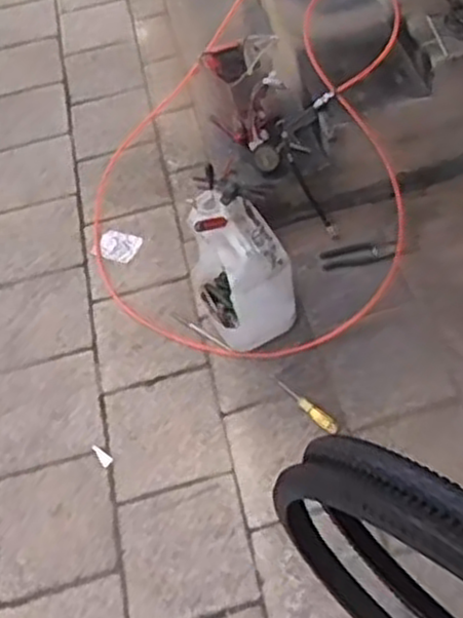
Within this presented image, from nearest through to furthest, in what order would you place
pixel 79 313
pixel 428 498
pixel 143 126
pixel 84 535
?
pixel 428 498
pixel 84 535
pixel 79 313
pixel 143 126

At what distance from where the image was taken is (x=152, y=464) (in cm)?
169.0

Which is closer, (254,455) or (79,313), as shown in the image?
(254,455)

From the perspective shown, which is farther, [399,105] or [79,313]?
[79,313]

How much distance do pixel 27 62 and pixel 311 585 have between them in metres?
1.791

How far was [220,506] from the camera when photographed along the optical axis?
62.76 inches

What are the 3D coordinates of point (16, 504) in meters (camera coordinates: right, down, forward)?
(-0.438, 0.389, 1.672)

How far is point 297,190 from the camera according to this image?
6.015ft

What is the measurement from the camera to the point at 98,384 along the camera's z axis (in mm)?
1803

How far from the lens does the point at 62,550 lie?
5.290 ft

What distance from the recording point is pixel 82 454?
5.542 feet

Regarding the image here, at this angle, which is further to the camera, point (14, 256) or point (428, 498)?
point (14, 256)

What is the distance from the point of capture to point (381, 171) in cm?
176.0

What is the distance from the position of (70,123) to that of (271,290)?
0.995 meters

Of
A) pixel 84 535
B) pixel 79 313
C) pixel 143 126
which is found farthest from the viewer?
pixel 143 126

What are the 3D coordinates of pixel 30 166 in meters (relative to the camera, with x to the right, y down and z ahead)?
(-0.570, -0.408, 2.149)

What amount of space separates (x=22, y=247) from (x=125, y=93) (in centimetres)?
60.6

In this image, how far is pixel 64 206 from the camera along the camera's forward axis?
2078mm

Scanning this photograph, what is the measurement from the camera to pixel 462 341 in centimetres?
175.5

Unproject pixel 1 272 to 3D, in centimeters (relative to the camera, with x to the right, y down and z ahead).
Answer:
(-58.9, -10.2, 199.5)

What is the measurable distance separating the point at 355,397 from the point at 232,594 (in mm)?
460

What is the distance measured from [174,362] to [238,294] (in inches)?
10.54

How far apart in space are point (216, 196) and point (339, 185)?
38.6 centimetres
